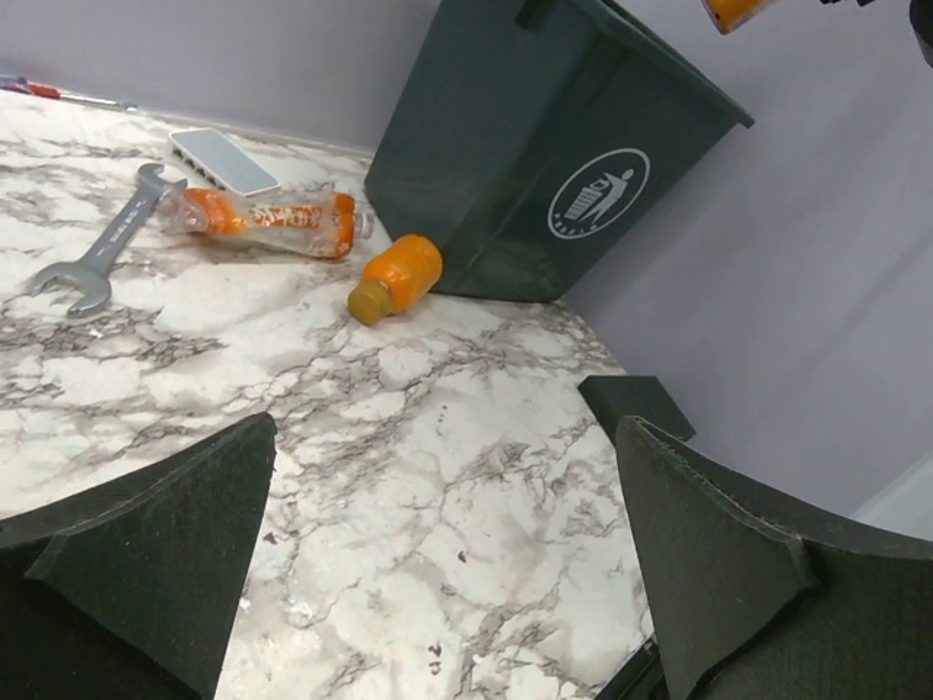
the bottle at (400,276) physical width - 6.2 cm
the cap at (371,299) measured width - 4.4 cm
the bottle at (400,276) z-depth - 58.1 cm
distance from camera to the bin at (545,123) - 53.4 cm
